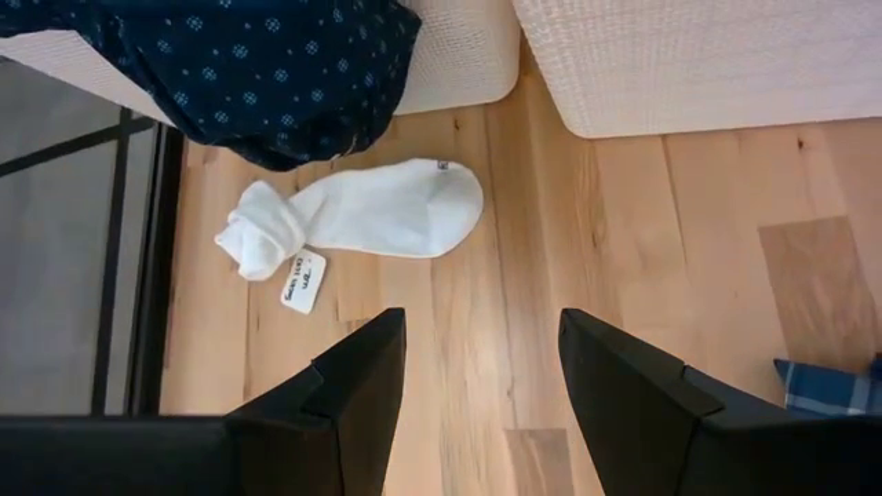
Say how far the tool tip is from the small white tag. Answer: 0.30 m
does the white sock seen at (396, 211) fall within 0.2 m of gripper tips
Write 1 for yes and 0 for no. Answer: 0
